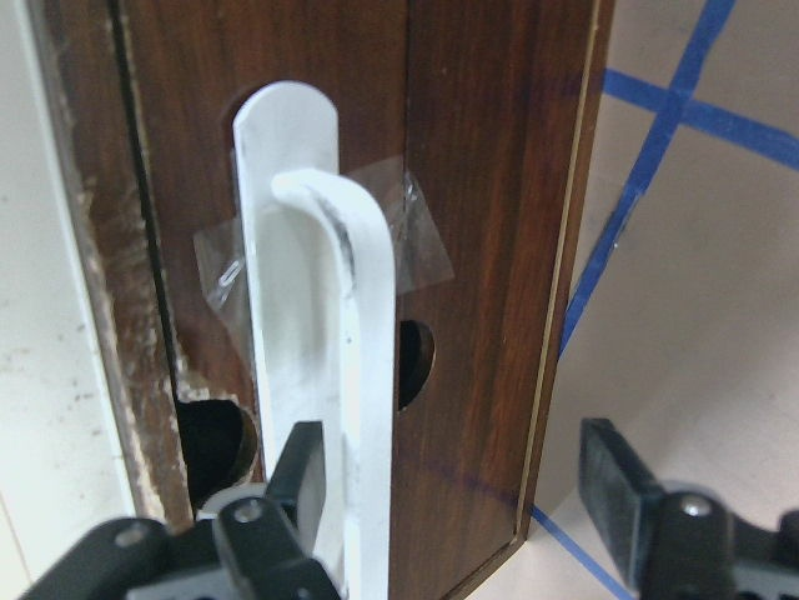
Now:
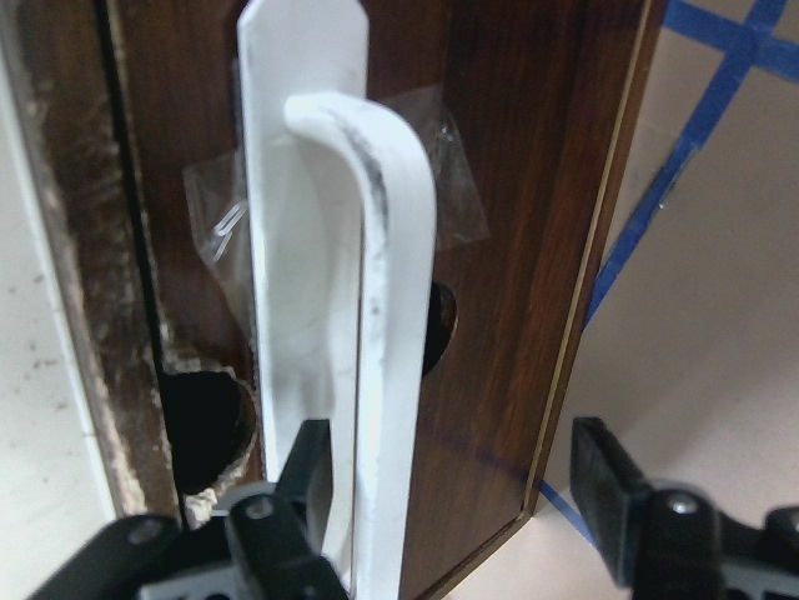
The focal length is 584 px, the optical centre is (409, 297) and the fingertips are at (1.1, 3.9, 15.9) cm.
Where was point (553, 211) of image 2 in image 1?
[517, 254]
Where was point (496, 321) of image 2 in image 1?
[472, 353]
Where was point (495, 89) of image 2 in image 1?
[452, 155]
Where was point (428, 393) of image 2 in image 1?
[412, 420]
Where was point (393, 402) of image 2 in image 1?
[370, 418]
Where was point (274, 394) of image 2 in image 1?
[271, 418]
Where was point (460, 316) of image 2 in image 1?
[437, 349]
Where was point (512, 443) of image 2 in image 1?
[498, 467]
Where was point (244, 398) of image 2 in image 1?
[246, 422]
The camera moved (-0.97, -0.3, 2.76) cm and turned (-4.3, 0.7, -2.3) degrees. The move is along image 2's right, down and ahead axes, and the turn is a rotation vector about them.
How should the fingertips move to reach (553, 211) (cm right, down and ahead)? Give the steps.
Same point in image 1: (517, 254)
Lens distortion: small
With the camera's turn undone = (517, 254) rotated by (4.3, -0.7, 2.3) degrees = (513, 214)
Shift in x = 513 - 553 = -40 px
Pixels from centre = 513 - 409 = 104 px
Depth = (focal length * move right - pixels from centre * move ahead) / shift = (584 * (-0.97) - 104 * 2.76) / (-40) = (-566.48 - 287.04) / (-40) = -853.52 / (-40) = 21.3 cm
Right of the camera = (x - centre x) * depth / focal length = (553 - 409) * 21.3 / 584 = 5.3 cm
Down from the camera = (y - centre y) * depth / focal length = (211 - 297) * 21.3 / 584 = -3.1 cm
From the fingertips = (right, down, depth) - fingertips = (5.3, -3.1, 21.3) - (1.1, 3.9, 15.9) = (4.2, -7.0, 5.4) cm
Would closing now pinch that exact spot? no
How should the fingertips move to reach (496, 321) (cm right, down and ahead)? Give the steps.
Same point in image 1: (472, 353)
Lens distortion: small
With the camera's turn undone = (472, 353) rotated by (4.3, -0.7, 2.3) degrees = (463, 311)
Shift in x = 463 - 496 = -33 px
Pixels from centre = 463 - 409 = 54 px
Depth = (focal length * move right - pixels from centre * move ahead) / shift = (584 * (-0.97) - 54 * 2.76) / (-33) = (-566.48 - 149.04) / (-33) = -715.52 / (-33) = 21.7 cm
Right of the camera = (x - centre x) * depth / focal length = (496 - 409) * 21.7 / 584 = 3.2 cm
Down from the camera = (y - centre y) * depth / focal length = (321 - 297) * 21.7 / 584 = 0.9 cm
From the fingertips = (right, down, depth) - fingertips = (3.2, 0.9, 21.7) - (1.1, 3.9, 15.9) = (2.1, -3.0, 5.8) cm
Would closing now pinch that exact spot? no
